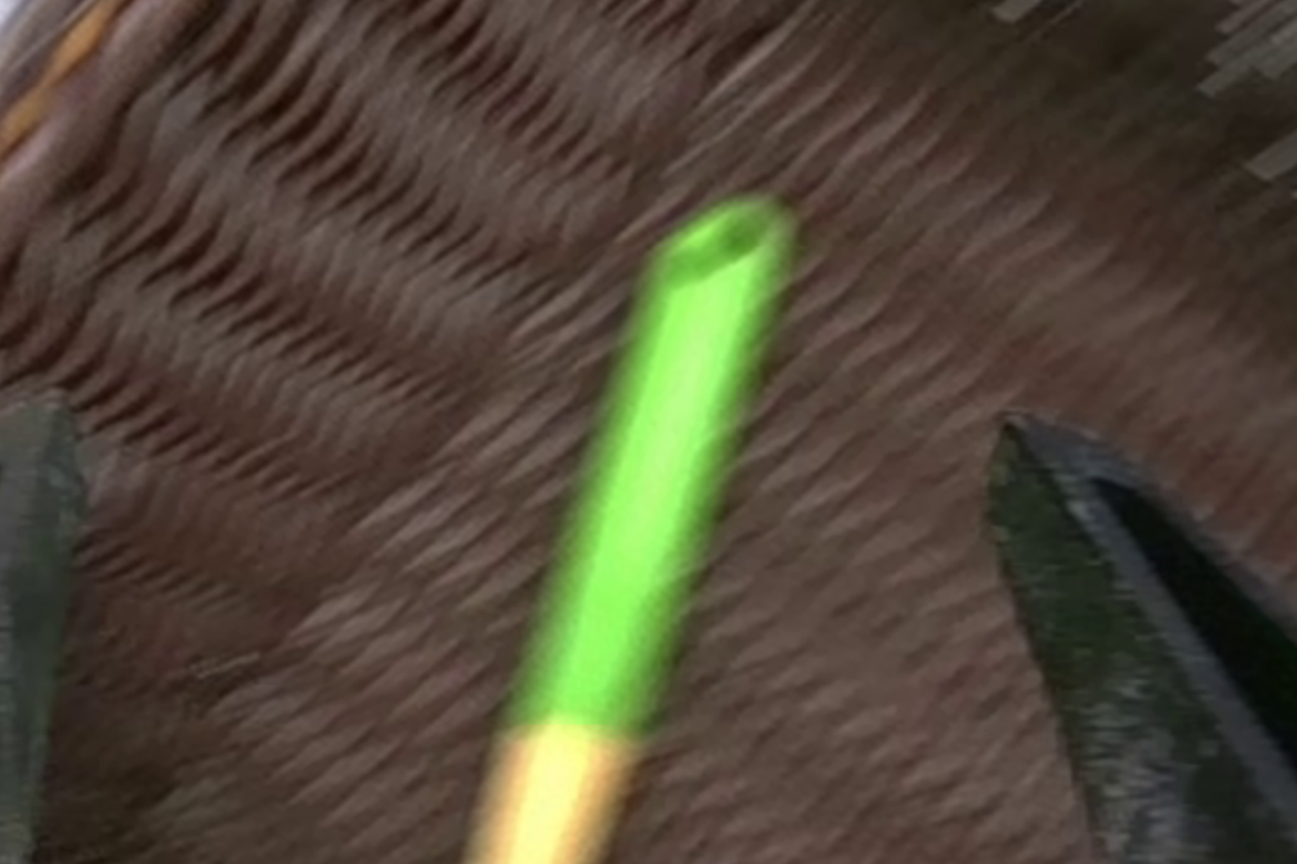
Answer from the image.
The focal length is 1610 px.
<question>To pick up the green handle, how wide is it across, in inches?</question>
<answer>0.8 in</answer>
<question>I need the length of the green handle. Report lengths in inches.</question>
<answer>3.3 in</answer>
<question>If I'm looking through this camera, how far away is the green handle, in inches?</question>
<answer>9.3 in</answer>
